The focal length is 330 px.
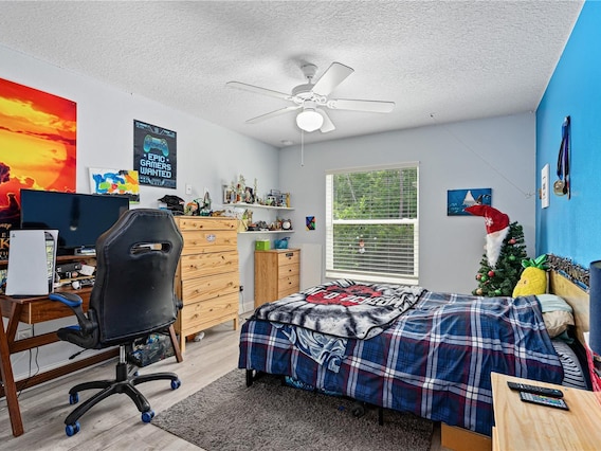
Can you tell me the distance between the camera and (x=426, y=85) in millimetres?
2869

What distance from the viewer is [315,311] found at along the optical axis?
2281 mm

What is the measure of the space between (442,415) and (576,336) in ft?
2.83

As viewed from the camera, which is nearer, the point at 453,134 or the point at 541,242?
the point at 541,242

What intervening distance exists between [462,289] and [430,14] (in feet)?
9.91

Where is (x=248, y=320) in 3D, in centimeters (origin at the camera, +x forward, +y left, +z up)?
(241, 38, -69)

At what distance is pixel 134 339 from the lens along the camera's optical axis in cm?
203

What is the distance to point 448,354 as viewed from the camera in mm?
1732

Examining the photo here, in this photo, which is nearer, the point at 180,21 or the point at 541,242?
the point at 180,21

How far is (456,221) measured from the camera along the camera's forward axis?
12.7 ft

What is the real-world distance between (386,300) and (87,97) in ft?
9.93

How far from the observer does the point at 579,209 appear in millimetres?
1861

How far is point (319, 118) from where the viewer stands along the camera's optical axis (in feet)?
8.20

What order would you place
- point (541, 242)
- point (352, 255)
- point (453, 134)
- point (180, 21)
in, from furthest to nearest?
1. point (352, 255)
2. point (453, 134)
3. point (541, 242)
4. point (180, 21)

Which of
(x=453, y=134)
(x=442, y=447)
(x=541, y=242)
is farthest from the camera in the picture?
(x=453, y=134)

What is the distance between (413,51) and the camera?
7.59 feet

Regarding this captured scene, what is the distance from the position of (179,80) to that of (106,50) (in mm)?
592

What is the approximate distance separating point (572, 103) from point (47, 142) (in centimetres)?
373

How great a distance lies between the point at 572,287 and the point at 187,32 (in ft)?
9.25

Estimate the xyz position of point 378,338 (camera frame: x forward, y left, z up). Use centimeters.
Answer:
(193, -46, -67)

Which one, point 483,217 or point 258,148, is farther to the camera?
point 258,148

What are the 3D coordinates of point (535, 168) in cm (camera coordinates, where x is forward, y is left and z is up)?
(345, -255, 61)

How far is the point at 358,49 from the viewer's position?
231cm
